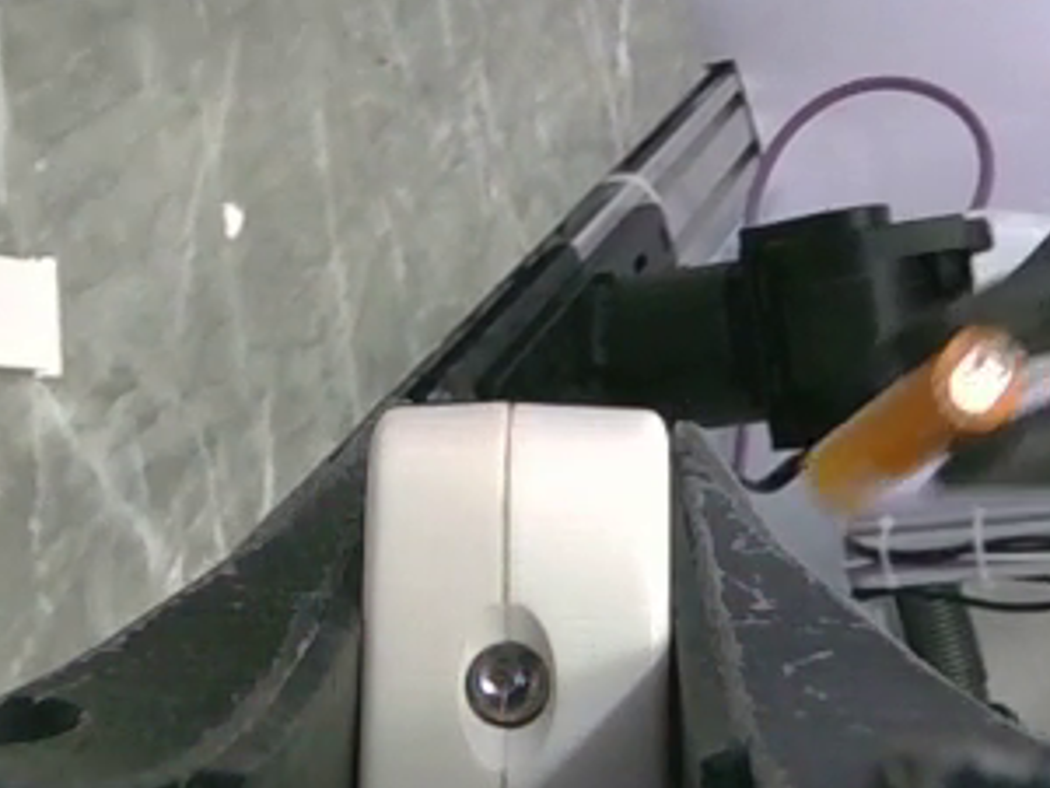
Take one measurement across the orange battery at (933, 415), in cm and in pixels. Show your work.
Real span ≈ 3.0 cm
Endpoints: (824, 501), (1020, 347)
Span in the image = sqrt((1020 - 824)^2 + (501 - 347)^2) = 249 px
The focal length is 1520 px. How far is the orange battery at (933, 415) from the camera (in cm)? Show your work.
Distance from the camera = focal length * real span / span in the image = 1520 * 3.0 / 249 = 18.3 cm
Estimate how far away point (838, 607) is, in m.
0.095
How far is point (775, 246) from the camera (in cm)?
53.2
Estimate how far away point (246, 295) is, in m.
0.402
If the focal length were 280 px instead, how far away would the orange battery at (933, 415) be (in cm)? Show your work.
Distance from the camera = focal length * real span / span in the image = 280 * 3.0 / 249 = 3.4 cm
